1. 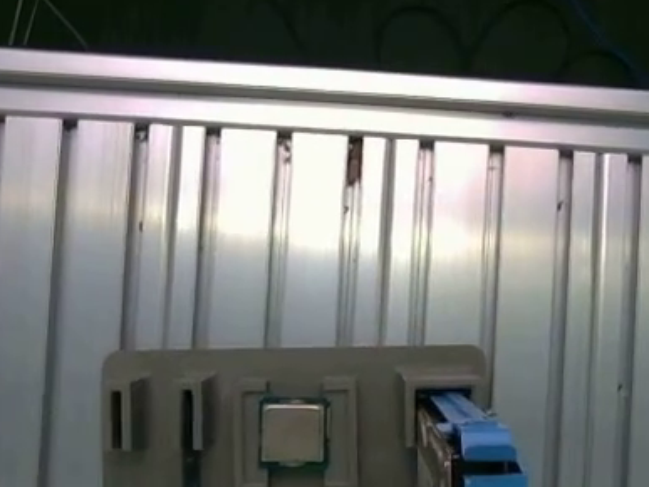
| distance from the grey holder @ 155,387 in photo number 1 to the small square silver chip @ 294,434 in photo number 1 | 80 mm |
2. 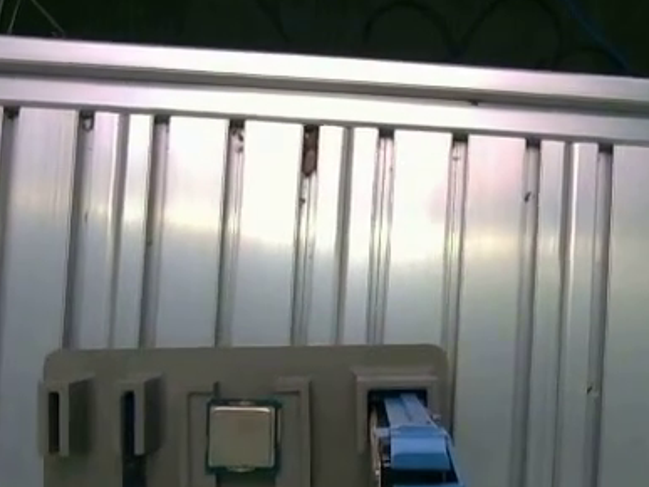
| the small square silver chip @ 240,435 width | 33 mm |
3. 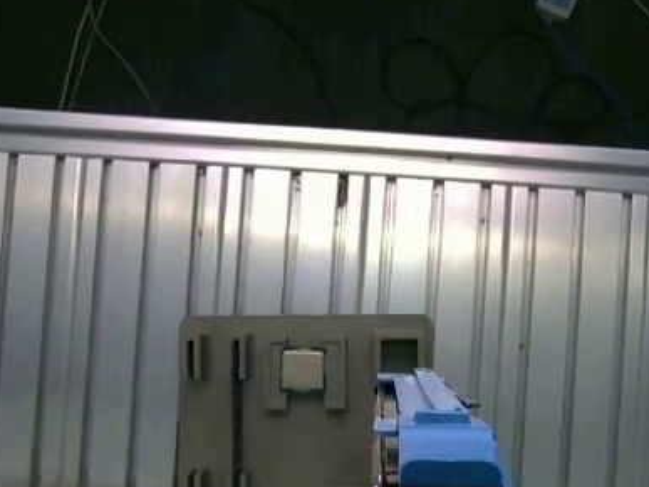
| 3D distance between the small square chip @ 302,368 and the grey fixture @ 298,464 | 80 mm |
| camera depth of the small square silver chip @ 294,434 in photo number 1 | 346 mm |
